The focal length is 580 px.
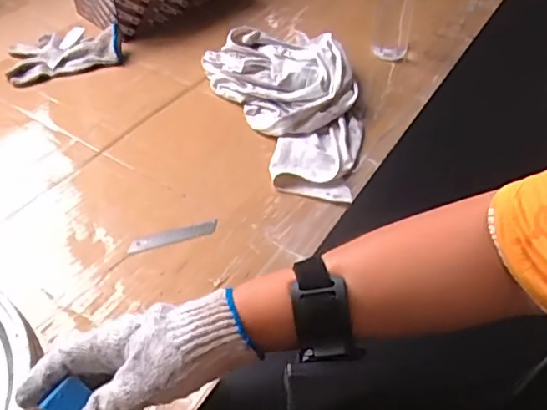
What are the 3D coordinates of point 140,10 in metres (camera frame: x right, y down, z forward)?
(-0.220, -0.323, 0.933)

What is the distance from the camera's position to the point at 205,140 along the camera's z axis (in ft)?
2.505

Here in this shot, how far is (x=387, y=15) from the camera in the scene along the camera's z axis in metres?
1.200

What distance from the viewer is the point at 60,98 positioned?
801 mm

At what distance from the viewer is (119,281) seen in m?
0.588

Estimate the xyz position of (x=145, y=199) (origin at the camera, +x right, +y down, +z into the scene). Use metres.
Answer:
(-0.150, -0.006, 0.666)

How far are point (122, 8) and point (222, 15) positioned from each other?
22.5cm

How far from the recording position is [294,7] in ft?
3.714

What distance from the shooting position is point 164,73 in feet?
2.856

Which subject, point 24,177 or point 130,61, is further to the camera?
point 130,61

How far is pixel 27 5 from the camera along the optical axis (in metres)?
1.001

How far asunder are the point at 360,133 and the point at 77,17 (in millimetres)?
568

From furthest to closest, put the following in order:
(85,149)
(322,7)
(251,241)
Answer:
(322,7)
(85,149)
(251,241)

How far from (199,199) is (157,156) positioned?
9.3 cm

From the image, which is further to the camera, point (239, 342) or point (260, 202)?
point (260, 202)

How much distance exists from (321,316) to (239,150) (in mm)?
414

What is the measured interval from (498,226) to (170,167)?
447 millimetres

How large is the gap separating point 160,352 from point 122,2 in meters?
0.702

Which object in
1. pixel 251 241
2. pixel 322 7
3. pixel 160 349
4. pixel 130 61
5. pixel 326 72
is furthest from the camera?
pixel 322 7

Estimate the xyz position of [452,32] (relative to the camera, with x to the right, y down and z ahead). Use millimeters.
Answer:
(304, -295, 1004)

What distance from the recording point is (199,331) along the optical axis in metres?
0.370

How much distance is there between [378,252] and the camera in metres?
0.388

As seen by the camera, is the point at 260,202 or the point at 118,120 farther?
the point at 118,120
